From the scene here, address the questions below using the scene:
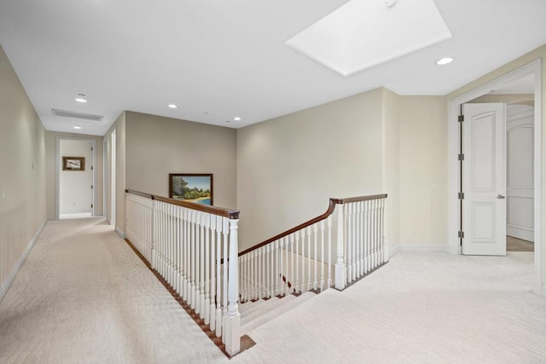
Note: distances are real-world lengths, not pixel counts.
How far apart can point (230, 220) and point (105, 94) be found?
11.6ft

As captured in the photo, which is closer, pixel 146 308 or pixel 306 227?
pixel 146 308

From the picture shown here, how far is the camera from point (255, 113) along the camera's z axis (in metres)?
5.16

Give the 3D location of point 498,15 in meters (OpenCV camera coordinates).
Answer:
(1.88, -1.39, 2.04)

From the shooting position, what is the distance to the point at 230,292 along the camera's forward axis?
5.80ft

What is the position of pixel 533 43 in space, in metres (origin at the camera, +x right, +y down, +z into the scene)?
(2.62, -1.40, 2.45)

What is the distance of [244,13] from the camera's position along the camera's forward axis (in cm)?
196

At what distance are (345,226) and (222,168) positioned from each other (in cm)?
413

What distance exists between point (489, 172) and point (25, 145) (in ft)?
23.1

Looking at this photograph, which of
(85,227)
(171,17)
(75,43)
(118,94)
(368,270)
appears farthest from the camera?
(85,227)

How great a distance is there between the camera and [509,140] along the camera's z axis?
476cm

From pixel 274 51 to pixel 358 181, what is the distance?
234 cm

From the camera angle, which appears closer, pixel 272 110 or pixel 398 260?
pixel 398 260

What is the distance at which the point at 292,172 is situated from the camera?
515cm

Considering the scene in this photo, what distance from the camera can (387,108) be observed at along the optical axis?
369 cm

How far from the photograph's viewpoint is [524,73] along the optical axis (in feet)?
8.90

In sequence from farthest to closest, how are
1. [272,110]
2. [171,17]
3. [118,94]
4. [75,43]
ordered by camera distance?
[272,110], [118,94], [75,43], [171,17]

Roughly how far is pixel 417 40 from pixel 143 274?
411 centimetres

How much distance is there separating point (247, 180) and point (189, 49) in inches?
160

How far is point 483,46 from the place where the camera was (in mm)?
2514

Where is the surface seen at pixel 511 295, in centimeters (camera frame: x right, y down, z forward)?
(241, 115, 246)

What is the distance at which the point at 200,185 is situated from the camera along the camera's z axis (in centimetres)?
592

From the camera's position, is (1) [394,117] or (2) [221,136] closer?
(1) [394,117]
